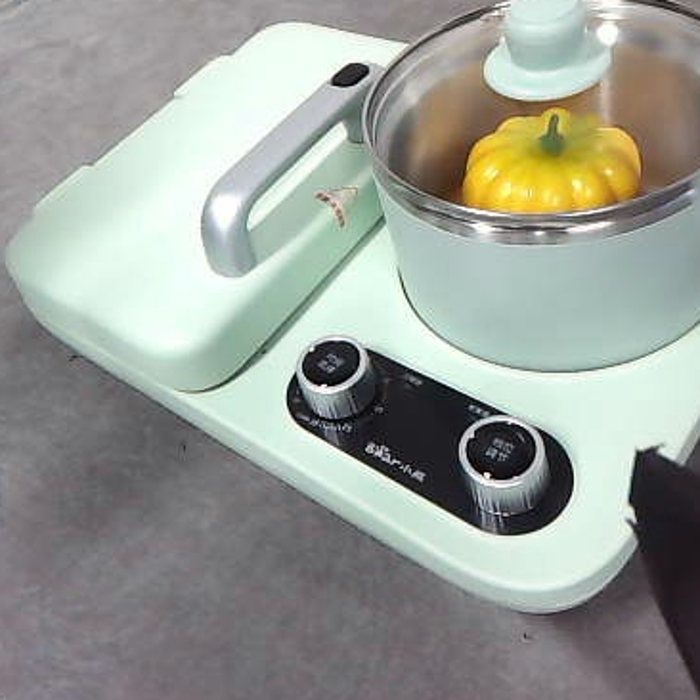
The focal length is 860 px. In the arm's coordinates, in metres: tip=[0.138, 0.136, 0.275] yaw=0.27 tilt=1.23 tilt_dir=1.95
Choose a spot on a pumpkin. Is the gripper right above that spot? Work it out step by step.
Pumpkin: at (549, 167)
Spot straight below the gripper: below the image
Offset right in the image ≈ 0.067 m
Offset up in the image ≈ 0.251 m
Image right, in the arm's axes = (cos(yaw), sin(yaw)) = (cos(0.27), sin(0.27)) = (0.964, 0.267)
Image up, in the arm's axes = (-sin(yaw), cos(yaw)) = (-0.267, 0.964)
Move = offset right × image right + offset up × image up = 0.067 × (0.964, 0.267) + 0.251 × (-0.267, 0.964) = (-0.002, 0.260) m
New position = tip + move = (0.138, 0.136) + (-0.002, 0.260) = (0.136, 0.396) m
Length of the move = √((-0.002)² + 0.260²) = 0.260 m
Lined up (within 0.02 m)? 0.260 ≥ 0.02, so no
